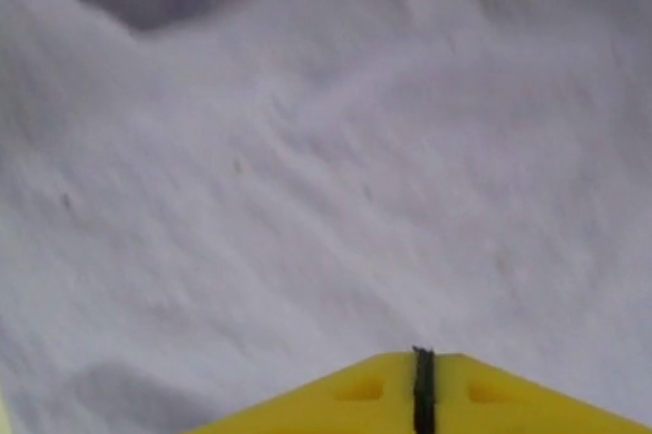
Question: From the tips of the fingers, how far forward along the approach axis is the cloth at <440, 151>?
[A] 17.3 cm [B] 8.6 cm [C] 68.9 cm [D] 34.5 cm
Answer: B

